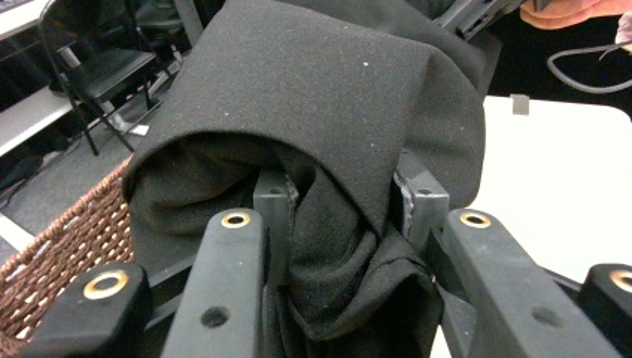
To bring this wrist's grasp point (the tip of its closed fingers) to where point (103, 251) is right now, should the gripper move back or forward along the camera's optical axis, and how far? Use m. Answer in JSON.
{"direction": "forward", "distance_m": 0.204}

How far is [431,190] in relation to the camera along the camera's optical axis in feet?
0.27

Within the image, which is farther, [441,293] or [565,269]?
[565,269]

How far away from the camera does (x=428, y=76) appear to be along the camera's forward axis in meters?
0.11

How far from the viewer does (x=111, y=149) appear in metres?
1.82

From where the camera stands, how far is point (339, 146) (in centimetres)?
8.4

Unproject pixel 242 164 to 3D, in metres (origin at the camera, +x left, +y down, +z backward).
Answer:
(0.021, -0.004, -0.094)

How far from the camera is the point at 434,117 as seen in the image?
11.8 cm

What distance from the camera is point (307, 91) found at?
0.09m

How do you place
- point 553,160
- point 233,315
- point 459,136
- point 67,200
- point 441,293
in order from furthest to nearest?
1. point 67,200
2. point 553,160
3. point 459,136
4. point 441,293
5. point 233,315

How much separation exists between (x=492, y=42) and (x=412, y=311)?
6.86 inches

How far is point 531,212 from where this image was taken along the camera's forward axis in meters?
0.33

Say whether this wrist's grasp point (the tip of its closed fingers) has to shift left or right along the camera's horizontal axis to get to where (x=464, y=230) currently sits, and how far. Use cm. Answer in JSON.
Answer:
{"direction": "right", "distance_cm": 2.2}

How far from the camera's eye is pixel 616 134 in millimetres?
380

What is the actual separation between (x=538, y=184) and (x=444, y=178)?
305 mm

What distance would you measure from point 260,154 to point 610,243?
1.173 feet

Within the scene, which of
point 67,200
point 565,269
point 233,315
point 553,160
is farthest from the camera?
point 67,200

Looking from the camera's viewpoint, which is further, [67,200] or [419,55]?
[67,200]

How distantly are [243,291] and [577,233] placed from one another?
366 millimetres

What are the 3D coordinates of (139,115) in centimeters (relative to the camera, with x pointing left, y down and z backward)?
(107.1, -38.6, -194.9)

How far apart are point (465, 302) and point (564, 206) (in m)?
0.34

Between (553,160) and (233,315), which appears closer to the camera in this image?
(233,315)

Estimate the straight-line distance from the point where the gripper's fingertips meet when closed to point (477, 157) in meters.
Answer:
0.06

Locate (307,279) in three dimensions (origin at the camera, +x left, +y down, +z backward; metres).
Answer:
(0.002, 0.026, -0.082)

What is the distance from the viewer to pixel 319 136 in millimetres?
82

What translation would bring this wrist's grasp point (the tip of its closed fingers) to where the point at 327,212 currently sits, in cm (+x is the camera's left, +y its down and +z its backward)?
(0.7, 0.7, 2.9)

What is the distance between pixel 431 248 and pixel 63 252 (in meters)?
0.33
